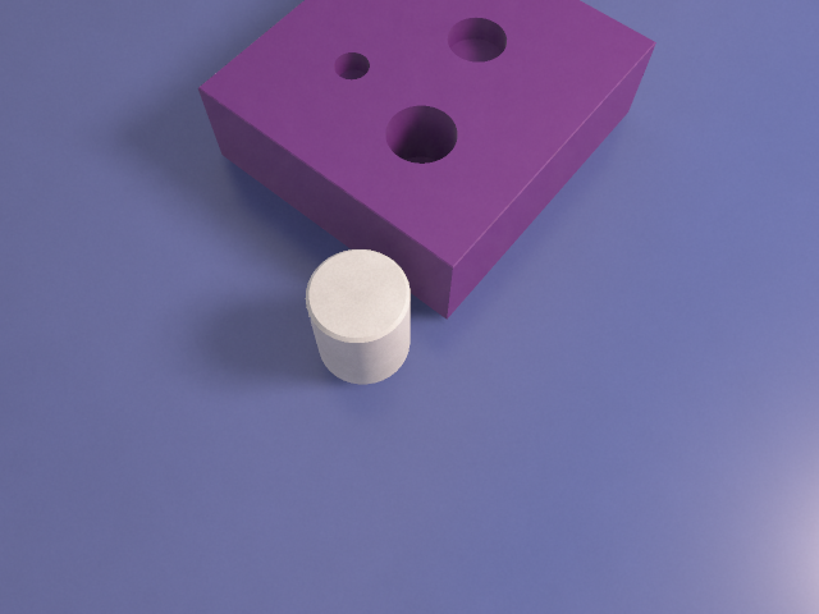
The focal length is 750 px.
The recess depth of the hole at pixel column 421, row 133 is 3.4 cm.
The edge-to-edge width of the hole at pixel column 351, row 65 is 1.5 cm.
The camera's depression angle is 65°.
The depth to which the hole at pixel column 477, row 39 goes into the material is 1.2 cm.
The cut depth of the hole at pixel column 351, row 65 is 1.0 cm.
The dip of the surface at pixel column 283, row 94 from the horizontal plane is 0°.
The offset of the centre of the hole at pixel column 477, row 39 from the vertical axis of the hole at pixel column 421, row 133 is 5.6 cm.
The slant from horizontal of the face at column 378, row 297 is 0°.
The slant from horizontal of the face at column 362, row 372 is 90°.
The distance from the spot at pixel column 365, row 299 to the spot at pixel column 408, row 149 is 9.4 cm.
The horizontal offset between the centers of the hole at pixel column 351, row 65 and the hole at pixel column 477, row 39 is 5.6 cm.
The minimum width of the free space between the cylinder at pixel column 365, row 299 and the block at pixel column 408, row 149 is 1.1 cm.
